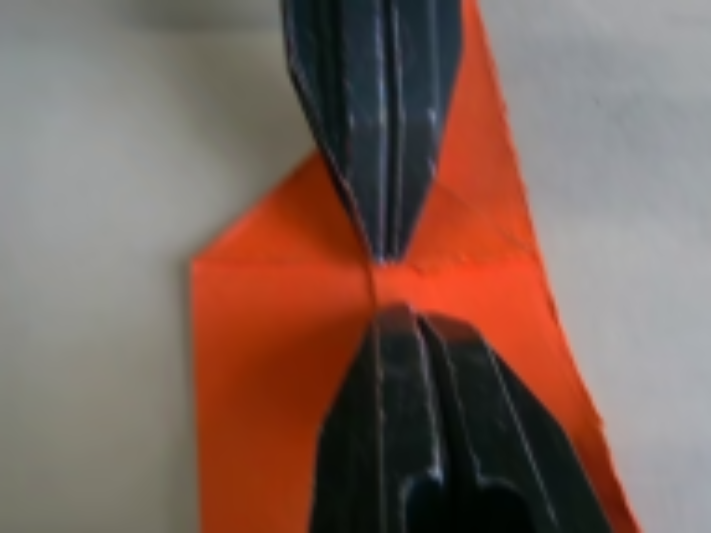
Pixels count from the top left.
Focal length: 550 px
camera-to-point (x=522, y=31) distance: 14.0 cm
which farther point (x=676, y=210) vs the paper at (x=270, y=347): point (x=676, y=210)
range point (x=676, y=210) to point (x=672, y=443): 5.4 cm
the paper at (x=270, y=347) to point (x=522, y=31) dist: 10.5 cm
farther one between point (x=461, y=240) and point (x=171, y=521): point (x=461, y=240)
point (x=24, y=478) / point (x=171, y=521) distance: 2.5 cm
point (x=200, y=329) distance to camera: 10.3 cm
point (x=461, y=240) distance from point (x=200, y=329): 5.5 cm
